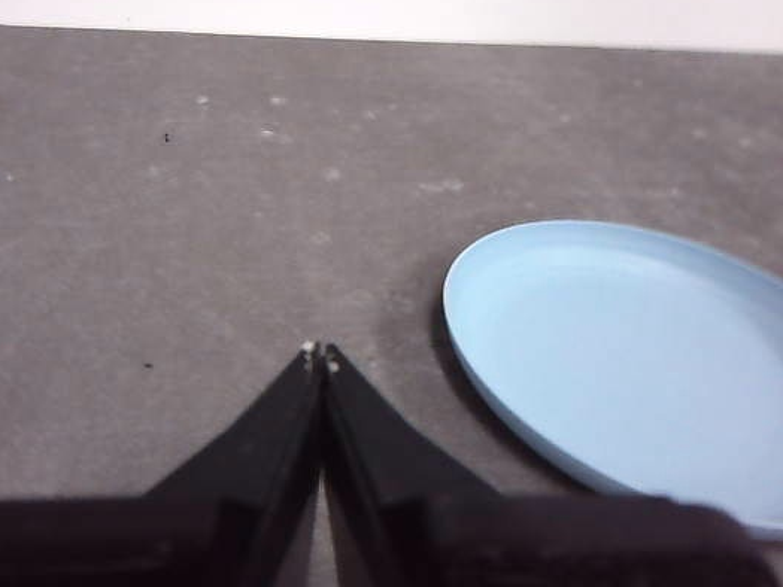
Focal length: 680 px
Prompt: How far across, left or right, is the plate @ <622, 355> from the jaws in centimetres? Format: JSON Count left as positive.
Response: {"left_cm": -14.6}

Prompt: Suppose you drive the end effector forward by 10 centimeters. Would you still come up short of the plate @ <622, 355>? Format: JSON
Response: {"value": true}

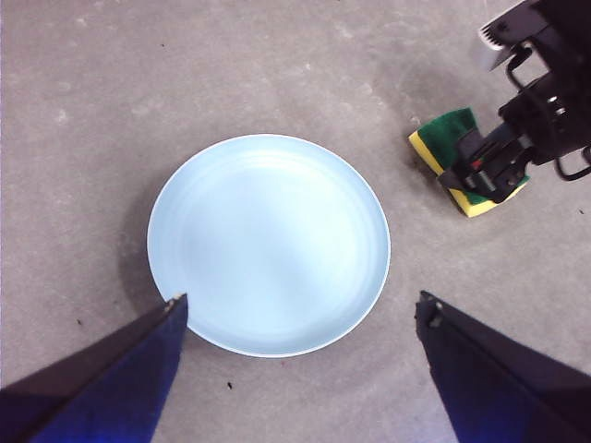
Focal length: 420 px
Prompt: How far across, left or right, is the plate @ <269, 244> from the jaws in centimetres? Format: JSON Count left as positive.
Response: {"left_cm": 3.1}

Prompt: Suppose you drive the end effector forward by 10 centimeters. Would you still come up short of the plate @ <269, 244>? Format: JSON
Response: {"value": true}

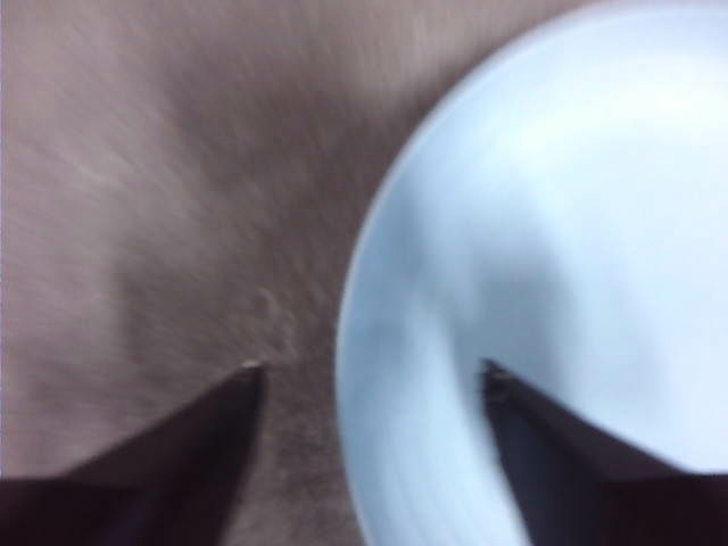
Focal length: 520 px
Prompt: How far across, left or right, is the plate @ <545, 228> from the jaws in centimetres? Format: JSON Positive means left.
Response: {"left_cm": -5.2}

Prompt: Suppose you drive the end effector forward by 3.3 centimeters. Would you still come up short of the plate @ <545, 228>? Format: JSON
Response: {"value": true}

